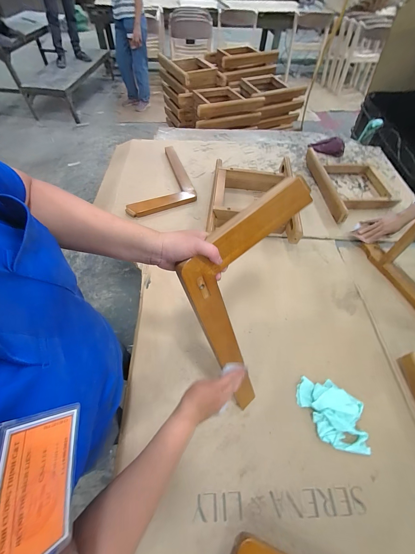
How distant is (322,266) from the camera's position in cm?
85.0

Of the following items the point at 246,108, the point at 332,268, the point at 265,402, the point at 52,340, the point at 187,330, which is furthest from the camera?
the point at 246,108

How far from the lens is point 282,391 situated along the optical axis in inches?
24.47

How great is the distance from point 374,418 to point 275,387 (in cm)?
25.5

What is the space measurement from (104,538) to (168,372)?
361 mm

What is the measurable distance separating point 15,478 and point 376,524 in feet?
2.314

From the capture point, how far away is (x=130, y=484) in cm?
33.6

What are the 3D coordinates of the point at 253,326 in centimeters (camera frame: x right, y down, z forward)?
(14.2, 15.3, 71.2)

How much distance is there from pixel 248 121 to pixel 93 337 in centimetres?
177.5

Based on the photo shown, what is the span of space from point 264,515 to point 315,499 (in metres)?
0.119

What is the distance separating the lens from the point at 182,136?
54.03 inches

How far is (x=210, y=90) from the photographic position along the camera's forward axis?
1.654 meters

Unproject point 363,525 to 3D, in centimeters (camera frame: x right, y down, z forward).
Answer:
(32.7, 52.2, 48.8)

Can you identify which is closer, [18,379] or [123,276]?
[18,379]

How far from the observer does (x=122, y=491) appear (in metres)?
0.329

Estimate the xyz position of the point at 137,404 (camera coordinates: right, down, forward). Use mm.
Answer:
(-180, 328, 596)

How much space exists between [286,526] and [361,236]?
911 mm

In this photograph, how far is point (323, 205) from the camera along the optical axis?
1.053 meters

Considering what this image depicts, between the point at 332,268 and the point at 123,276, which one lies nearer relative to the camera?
the point at 332,268

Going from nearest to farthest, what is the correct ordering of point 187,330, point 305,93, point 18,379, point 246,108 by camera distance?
point 18,379 → point 187,330 → point 246,108 → point 305,93

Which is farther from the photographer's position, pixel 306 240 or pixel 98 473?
pixel 306 240

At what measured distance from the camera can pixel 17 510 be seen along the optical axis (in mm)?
158

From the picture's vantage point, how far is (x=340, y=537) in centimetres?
47.7
